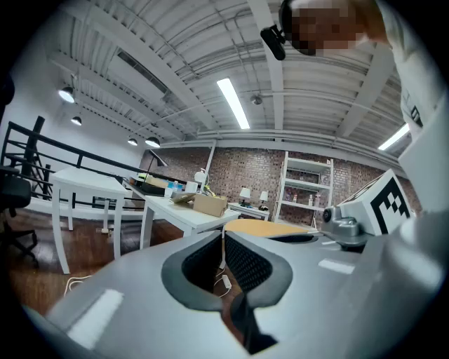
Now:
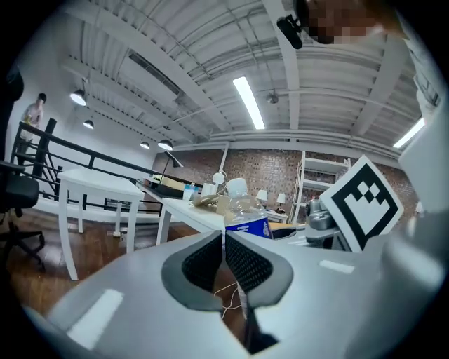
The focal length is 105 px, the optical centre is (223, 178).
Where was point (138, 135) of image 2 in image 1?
[126, 132]
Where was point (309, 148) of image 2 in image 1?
[294, 148]
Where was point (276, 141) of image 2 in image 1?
[262, 140]
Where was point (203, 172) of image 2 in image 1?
[191, 170]
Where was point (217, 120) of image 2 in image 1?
[205, 118]
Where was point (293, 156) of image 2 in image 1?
[278, 155]
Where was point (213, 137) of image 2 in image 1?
[201, 135]
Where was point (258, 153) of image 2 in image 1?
[244, 151]
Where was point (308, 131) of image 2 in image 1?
[293, 131]
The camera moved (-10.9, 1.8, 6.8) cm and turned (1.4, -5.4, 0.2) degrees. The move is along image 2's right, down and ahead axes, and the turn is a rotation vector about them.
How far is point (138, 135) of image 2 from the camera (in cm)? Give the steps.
Same point in image 1: (126, 132)
Lens distortion: too large to triangulate
Estimated depth ≈ 458.1 cm
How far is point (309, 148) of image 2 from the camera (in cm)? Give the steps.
Same point in image 1: (294, 148)
Lens distortion: too large to triangulate
Estimated depth ≈ 220.0 cm
